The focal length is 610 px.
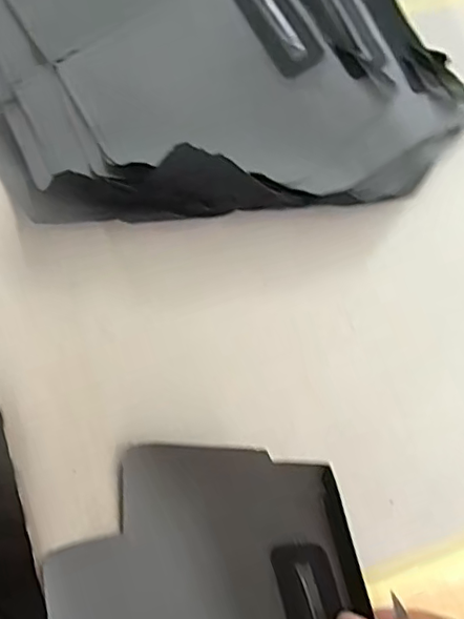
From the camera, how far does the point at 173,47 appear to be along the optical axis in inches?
15.00

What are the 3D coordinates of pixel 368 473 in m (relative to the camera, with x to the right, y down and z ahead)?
(0.075, 0.092, 0.353)

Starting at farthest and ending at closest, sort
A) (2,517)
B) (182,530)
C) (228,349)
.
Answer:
(2,517), (228,349), (182,530)

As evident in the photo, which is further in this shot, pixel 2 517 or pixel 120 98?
pixel 2 517

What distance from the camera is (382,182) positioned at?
38.4 cm

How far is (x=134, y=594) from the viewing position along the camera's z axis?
317mm

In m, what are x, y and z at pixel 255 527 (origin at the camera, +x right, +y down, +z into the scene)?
(0.011, 0.112, 0.320)

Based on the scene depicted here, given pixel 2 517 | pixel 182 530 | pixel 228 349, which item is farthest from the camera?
pixel 2 517

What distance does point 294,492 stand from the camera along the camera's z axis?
31.3 centimetres

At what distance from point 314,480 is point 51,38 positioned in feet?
1.041

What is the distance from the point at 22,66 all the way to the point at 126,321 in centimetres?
18.1

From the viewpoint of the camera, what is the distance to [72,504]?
1.083 feet

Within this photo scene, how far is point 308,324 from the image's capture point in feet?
1.211

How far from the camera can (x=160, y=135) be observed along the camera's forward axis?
1.237 ft

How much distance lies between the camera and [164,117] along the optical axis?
38.0 cm

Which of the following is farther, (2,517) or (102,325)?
(2,517)

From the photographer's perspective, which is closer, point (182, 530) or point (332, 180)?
point (182, 530)

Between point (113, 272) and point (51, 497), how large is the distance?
137 mm

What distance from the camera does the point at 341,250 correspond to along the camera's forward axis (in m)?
0.386

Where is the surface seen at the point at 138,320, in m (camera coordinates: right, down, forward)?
(-0.058, 0.006, 0.366)

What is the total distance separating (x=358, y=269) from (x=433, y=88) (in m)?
0.120

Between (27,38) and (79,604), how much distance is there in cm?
34.6

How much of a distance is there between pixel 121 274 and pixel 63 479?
12.6 cm
